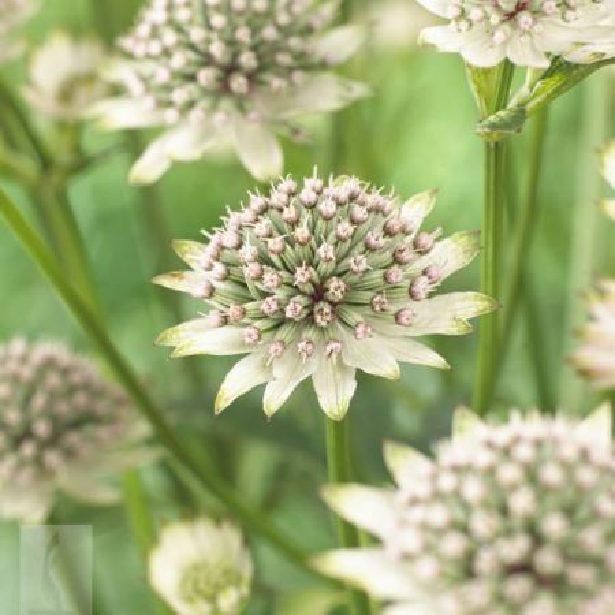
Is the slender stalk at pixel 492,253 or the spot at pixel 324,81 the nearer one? slender stalk at pixel 492,253
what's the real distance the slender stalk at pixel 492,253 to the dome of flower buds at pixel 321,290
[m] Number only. 0.016
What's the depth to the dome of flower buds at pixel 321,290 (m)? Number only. 0.164
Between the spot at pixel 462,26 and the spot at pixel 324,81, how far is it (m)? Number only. 0.033
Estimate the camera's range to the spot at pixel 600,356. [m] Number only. 0.182
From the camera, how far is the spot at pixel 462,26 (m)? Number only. 0.165
